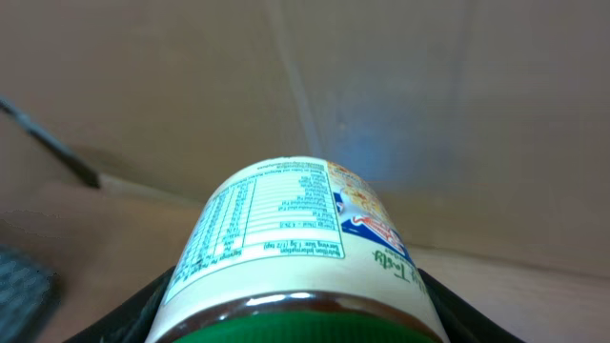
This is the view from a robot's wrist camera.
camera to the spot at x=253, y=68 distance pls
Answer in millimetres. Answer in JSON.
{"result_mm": 291}
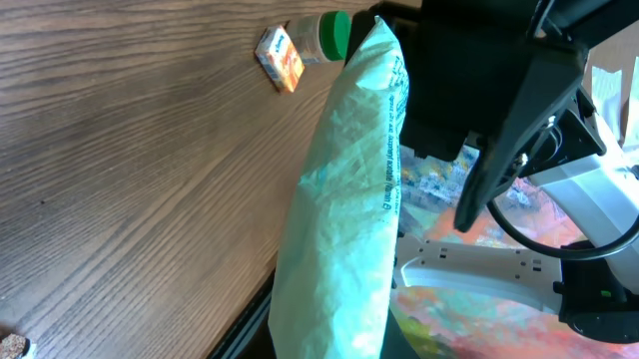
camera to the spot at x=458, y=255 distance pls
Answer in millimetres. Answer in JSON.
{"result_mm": 422}
